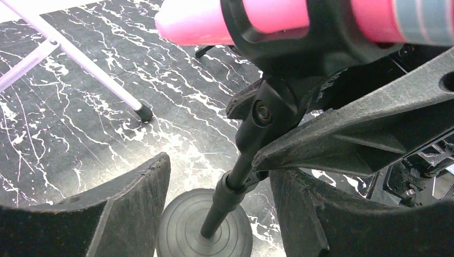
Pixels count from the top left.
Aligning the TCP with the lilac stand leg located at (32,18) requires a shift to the left.
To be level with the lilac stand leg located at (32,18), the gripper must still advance 15 centimeters.
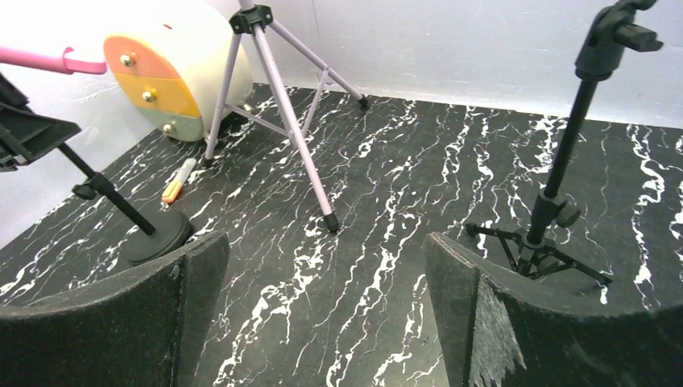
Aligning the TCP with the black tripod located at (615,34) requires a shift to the right.
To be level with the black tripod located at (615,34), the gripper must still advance 12 centimeters.
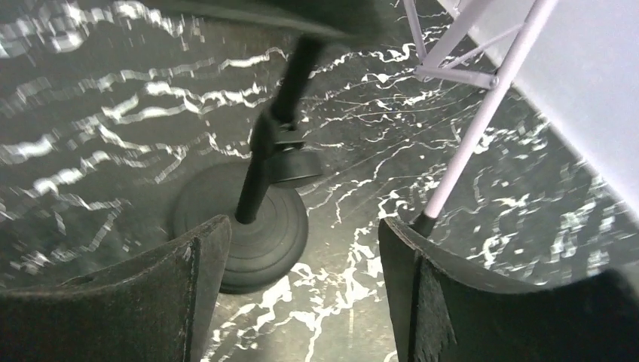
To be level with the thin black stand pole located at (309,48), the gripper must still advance 3 centimeters.
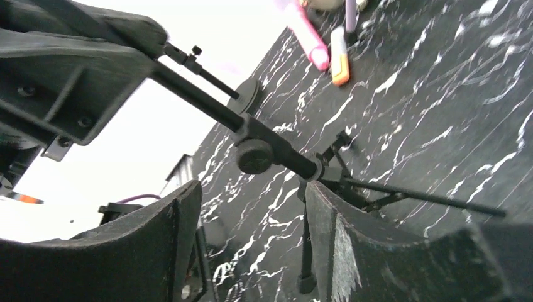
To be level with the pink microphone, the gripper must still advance 31 centimeters.
